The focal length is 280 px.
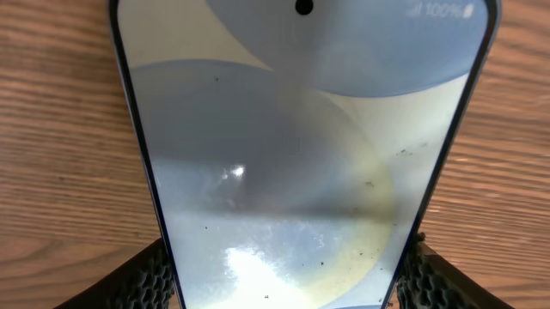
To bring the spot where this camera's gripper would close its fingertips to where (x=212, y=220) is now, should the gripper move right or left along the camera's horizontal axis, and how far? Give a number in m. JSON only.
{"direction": "left", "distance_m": 0.017}

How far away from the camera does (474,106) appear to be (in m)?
0.103

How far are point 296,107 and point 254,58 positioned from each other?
0.57 inches

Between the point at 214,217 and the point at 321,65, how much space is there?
51 mm

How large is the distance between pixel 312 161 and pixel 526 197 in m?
0.118

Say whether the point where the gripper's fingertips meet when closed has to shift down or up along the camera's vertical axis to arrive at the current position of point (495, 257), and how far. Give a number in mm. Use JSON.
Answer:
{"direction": "down", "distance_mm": 20}

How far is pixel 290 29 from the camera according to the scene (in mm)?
58

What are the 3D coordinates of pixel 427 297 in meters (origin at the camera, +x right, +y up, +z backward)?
(0.045, -0.042, -0.081)

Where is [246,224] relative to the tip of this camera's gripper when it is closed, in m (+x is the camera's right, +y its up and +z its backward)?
(-0.008, 0.013, 0.013)

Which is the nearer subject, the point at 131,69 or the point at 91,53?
the point at 131,69

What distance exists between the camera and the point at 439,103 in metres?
0.066

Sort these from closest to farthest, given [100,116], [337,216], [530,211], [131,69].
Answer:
[131,69]
[337,216]
[100,116]
[530,211]

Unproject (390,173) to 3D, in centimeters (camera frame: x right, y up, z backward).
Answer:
(3.1, -0.5, -7.5)

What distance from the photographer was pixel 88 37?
9.1cm

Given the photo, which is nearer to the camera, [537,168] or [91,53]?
[91,53]

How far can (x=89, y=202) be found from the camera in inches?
4.93

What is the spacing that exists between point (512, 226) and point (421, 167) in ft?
0.332

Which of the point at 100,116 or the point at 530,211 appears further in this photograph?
the point at 530,211

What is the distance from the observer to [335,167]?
73mm

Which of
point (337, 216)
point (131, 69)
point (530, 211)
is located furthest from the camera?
point (530, 211)

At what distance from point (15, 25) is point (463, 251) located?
0.209 m

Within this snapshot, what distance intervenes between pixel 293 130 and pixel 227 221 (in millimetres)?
34

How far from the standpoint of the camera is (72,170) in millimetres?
116

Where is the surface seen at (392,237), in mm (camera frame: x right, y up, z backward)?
(36, -25, -85)

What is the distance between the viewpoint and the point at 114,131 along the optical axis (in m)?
0.108

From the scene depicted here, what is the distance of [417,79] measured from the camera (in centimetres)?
6.3

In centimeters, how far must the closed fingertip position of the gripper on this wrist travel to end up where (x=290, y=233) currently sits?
1.6
